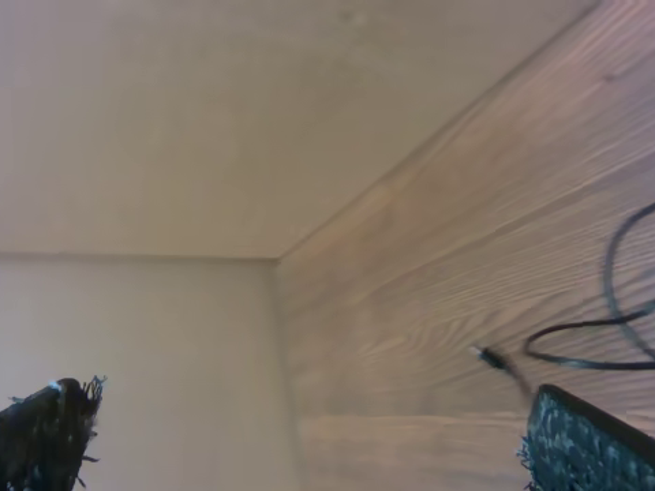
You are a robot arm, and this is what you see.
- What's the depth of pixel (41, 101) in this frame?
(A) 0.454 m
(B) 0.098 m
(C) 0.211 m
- (A)
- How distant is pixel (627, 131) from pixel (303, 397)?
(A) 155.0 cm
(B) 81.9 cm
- (B)
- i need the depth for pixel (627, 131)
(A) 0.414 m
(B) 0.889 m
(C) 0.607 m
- (A)
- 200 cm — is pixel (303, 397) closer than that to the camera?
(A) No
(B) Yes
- (B)
